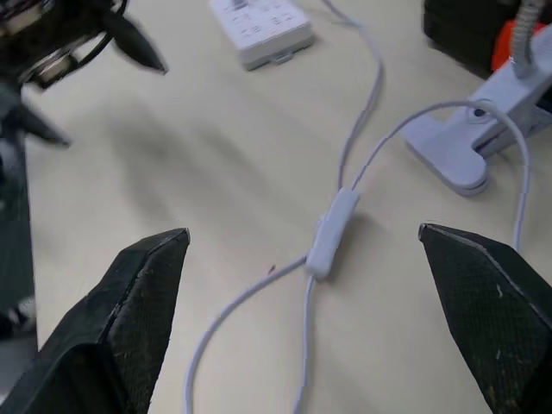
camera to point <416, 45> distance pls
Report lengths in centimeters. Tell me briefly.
Along the camera's viewing axis, point <416, 45> is 35 centimeters out.

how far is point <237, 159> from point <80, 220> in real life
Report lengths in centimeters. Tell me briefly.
Point <80, 220> and point <237, 159> are 15 centimeters apart.

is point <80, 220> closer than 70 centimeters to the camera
yes

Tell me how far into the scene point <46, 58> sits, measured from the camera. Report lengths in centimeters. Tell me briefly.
The range from the camera to point <46, 58> is 22 centimeters.

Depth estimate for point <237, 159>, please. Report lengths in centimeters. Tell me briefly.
Measured from the camera, point <237, 159> is 30 centimeters away.

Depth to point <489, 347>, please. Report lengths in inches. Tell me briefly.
The distance from the camera to point <489, 347> is 3 inches.

